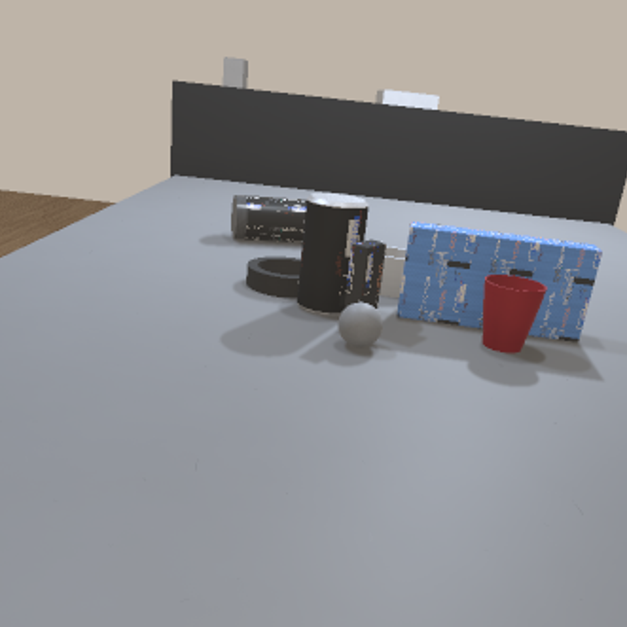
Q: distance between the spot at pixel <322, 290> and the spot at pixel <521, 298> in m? 0.203
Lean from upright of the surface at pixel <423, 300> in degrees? 0
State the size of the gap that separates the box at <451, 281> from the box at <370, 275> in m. 0.043
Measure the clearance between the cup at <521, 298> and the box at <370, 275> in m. 0.103
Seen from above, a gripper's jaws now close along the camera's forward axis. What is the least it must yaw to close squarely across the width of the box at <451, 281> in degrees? 8
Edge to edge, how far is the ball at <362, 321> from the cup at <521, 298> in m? 0.111
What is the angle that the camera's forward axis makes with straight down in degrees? 72
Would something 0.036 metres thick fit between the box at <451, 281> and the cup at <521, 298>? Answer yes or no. No.
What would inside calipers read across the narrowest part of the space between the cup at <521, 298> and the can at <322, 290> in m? 0.132
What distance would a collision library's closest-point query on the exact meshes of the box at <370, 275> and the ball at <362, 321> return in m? 0.019
